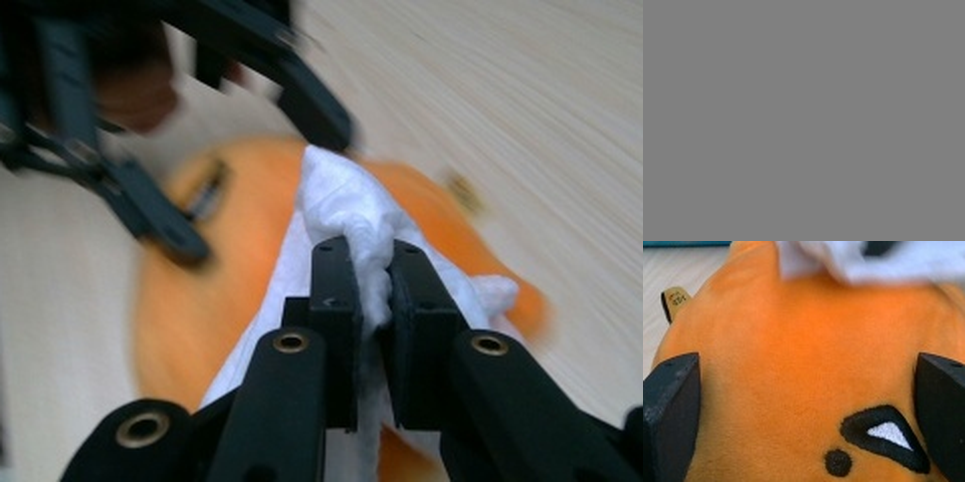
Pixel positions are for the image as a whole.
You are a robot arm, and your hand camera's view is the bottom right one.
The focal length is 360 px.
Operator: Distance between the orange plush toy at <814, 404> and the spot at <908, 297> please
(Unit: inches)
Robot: roughly 1.8 inches
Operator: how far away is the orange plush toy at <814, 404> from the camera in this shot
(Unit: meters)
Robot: roughly 0.085 meters
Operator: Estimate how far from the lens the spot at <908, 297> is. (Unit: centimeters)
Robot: roughly 10.8 centimeters
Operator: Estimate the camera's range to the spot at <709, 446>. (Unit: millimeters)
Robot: roughly 85 millimeters
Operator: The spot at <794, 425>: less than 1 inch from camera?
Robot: no
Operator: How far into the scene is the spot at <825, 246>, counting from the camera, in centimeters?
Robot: roughly 9.4 centimeters
